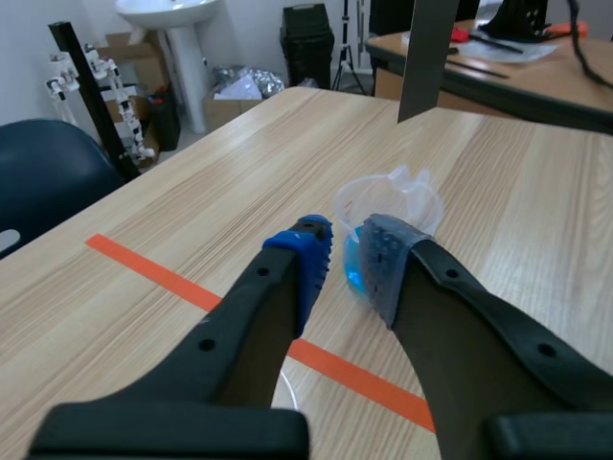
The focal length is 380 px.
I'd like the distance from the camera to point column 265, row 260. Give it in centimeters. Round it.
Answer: 11
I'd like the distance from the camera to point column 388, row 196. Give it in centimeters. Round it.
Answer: 36
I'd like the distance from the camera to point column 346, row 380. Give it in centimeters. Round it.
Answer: 29
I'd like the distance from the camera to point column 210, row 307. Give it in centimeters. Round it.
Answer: 36
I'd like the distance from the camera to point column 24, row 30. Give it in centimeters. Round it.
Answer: 162
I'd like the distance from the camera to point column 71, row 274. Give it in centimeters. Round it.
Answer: 41
